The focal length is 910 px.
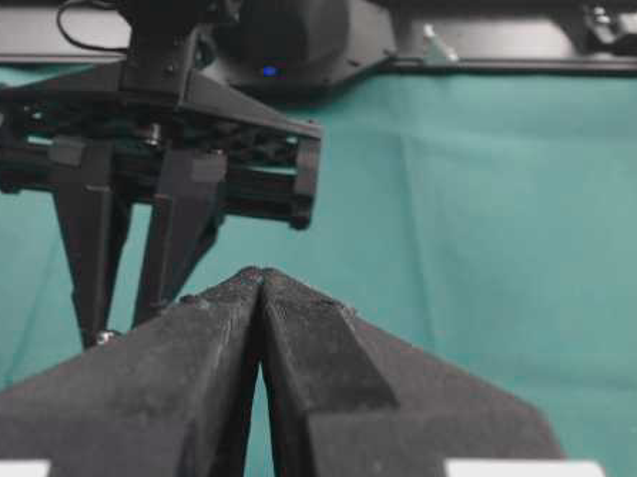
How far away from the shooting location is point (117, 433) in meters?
0.056

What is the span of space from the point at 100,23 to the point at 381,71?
26.4cm

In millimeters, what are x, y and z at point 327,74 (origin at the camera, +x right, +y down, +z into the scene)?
(7, -132, 735)

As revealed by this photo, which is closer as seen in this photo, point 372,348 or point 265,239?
point 372,348

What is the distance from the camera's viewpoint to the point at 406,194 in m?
0.631

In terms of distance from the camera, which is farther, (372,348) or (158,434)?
(372,348)

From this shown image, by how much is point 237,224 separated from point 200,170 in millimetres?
284

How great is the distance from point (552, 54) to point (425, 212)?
0.899 feet

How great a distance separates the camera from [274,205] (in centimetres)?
33.7

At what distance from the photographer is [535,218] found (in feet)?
2.027

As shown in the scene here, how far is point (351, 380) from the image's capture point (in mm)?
70

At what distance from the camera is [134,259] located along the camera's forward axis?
533 millimetres

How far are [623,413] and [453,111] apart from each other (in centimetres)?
30.9

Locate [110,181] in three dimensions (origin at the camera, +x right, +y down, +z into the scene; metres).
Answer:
(-0.073, -0.020, 0.316)

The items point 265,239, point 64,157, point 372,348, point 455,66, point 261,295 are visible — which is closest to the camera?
point 372,348

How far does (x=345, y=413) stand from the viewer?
61 mm

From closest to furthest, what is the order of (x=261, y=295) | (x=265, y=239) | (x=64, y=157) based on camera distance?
(x=261, y=295), (x=64, y=157), (x=265, y=239)

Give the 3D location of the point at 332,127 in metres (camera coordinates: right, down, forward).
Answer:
(0.011, -0.085, 0.699)

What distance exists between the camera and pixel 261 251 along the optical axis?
0.567 m

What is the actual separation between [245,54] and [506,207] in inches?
10.17

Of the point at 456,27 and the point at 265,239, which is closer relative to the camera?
the point at 265,239

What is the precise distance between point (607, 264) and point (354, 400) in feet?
1.797

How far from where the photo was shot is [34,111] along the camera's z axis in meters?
0.332
